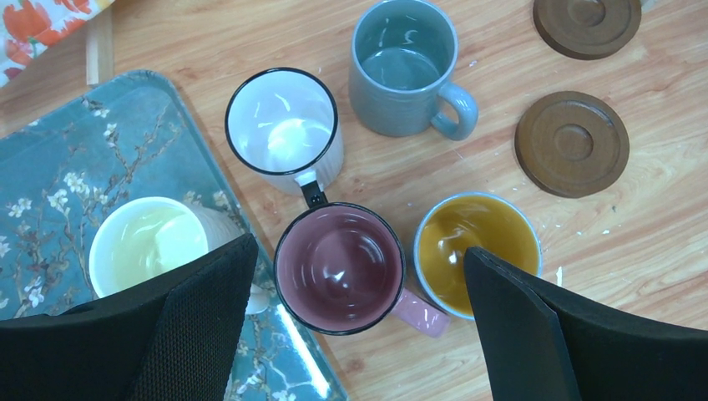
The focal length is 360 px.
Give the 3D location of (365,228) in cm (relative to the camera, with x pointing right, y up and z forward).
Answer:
(0.4, -2.1, 30.6)

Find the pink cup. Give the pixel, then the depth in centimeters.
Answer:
(340,267), 34.1 centimeters

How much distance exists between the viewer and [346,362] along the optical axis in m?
0.336

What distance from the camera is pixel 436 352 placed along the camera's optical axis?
13.22 inches

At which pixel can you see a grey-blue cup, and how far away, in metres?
[404, 67], 0.380 metres

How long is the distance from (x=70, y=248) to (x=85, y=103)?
0.152 metres

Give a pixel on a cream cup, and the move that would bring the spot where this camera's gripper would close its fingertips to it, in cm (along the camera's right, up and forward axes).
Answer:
(150, 246), offset (-19.5, -2.1, 18.4)

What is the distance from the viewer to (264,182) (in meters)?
0.369

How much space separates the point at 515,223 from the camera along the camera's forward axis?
0.249 metres

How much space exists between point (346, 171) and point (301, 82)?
106 mm

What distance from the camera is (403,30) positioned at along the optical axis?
1.131 ft

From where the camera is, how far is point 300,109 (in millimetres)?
325

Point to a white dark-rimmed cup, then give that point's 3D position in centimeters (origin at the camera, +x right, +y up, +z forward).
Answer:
[283, 125], at (-7.2, 7.3, 33.6)

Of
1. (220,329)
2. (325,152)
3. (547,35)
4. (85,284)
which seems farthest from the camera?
(547,35)

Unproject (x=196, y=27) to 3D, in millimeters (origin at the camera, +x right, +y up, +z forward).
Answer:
(-185, 200, 403)

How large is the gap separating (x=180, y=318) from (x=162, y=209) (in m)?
0.234

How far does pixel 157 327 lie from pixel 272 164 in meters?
0.282

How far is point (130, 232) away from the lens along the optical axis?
0.964 ft

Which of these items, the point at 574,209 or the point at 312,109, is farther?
the point at 574,209

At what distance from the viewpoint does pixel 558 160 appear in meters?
0.357

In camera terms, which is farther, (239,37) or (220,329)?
(239,37)
